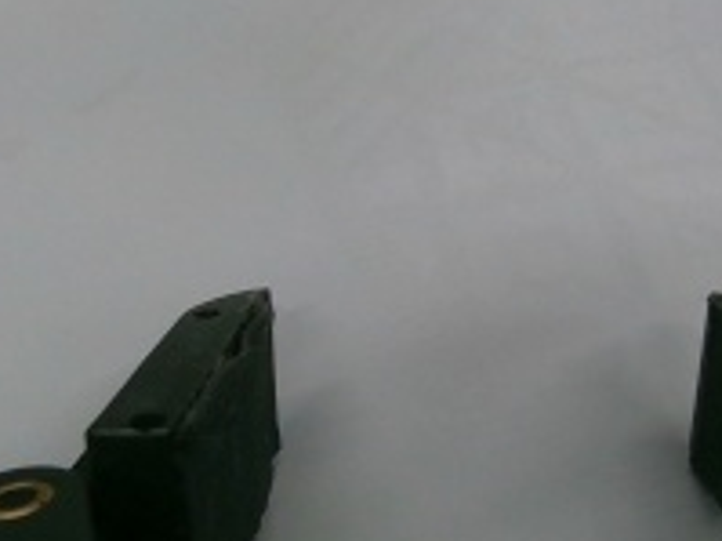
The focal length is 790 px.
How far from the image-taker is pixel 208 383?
8.0 cm

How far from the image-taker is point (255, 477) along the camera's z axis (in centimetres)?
9.4

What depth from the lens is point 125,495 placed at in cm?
7.0

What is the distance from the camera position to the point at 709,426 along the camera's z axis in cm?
11.5

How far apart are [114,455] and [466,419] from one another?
3.22 inches

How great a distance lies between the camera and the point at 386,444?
131 mm

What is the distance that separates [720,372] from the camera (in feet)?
0.365

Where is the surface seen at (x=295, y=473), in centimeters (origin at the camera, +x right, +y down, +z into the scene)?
(-0.9, 2.9, 11.1)

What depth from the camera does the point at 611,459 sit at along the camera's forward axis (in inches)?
5.46

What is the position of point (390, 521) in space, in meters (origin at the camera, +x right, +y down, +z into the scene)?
(0.005, 0.041, 0.126)

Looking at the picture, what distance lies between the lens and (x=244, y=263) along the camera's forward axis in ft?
0.522

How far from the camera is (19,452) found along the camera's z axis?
13.2 centimetres

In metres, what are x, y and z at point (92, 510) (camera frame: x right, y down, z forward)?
(-0.024, 0.021, 0.070)
